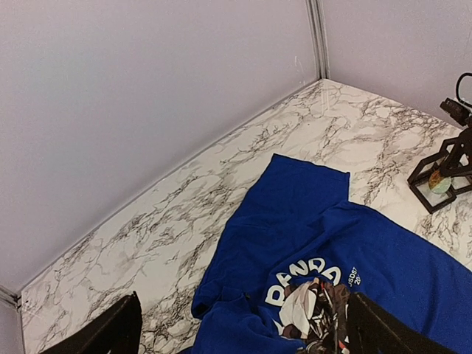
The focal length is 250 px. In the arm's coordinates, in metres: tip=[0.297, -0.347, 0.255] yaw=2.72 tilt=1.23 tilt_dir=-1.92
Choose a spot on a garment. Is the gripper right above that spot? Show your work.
Garment: pixel (299, 246)
Spot straight below the gripper: (278, 348)
Error right in the image ≈ 0.033 m
Error up in the image ≈ 0.163 m
Image right, in the arm's axes = (cos(yaw), sin(yaw)) = (cos(2.72), sin(2.72)) = (-0.912, 0.409)
Image up, in the arm's axes = (-sin(yaw), cos(yaw)) = (-0.409, -0.912)
Move = error right · image right + error up · image up = 0.033 · (-0.912, 0.409) + 0.163 · (-0.409, -0.912) = (-0.097, -0.135) m
Target = tip + move = (0.297, -0.347) + (-0.097, -0.135) = (0.200, -0.482) m
Length of the move = √((-0.097)² + (-0.135)²) = 0.166 m
Lined up (within 0.02 m)? 0.166 ≥ 0.02, so no
